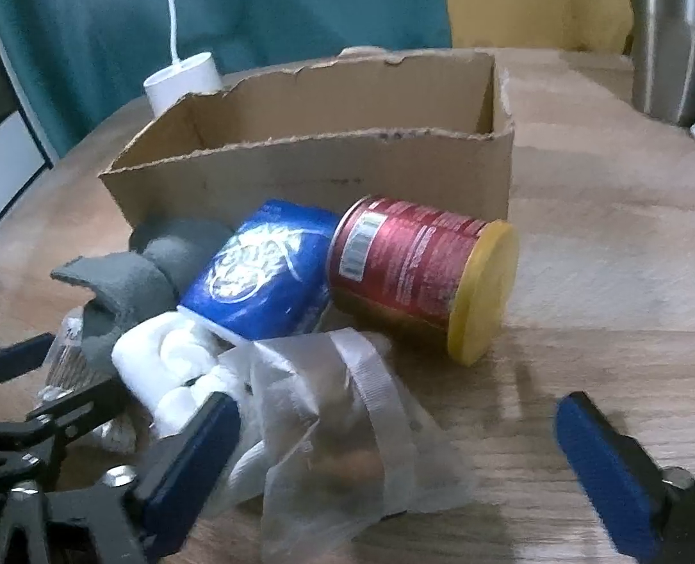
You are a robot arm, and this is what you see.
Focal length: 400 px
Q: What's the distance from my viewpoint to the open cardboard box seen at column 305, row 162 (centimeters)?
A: 17.9 centimeters
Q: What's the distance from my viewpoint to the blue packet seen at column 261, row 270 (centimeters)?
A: 16.5 centimeters
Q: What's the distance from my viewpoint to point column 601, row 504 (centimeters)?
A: 6.7 centimeters
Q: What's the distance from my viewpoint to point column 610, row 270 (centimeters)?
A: 16.5 centimeters
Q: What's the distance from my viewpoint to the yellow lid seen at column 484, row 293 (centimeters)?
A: 12.8 centimeters
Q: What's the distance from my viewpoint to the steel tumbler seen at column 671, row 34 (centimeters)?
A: 18.2 centimeters
